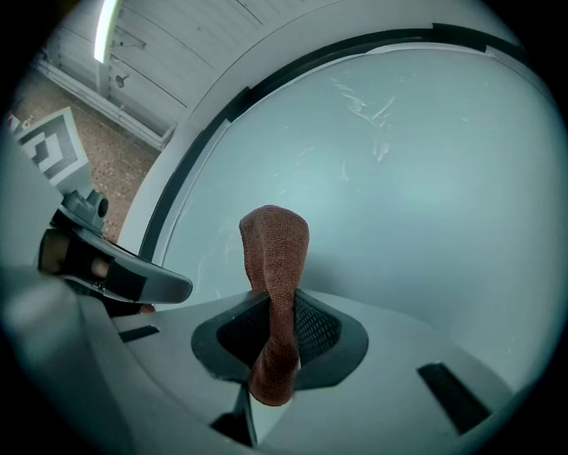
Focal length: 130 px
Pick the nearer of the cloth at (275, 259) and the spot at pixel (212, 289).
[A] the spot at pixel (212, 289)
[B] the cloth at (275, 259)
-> [B] the cloth at (275, 259)
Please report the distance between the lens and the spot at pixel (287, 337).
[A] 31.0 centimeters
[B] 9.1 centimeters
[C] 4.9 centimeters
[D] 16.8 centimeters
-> [B] 9.1 centimeters
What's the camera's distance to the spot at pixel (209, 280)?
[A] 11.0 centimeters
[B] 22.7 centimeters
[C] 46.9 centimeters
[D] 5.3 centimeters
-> [B] 22.7 centimeters
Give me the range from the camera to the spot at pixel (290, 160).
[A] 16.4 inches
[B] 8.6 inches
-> [B] 8.6 inches
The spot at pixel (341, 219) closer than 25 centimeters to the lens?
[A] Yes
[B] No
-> [A] Yes
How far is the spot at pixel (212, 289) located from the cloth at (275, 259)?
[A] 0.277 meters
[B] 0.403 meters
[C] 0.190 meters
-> [C] 0.190 meters
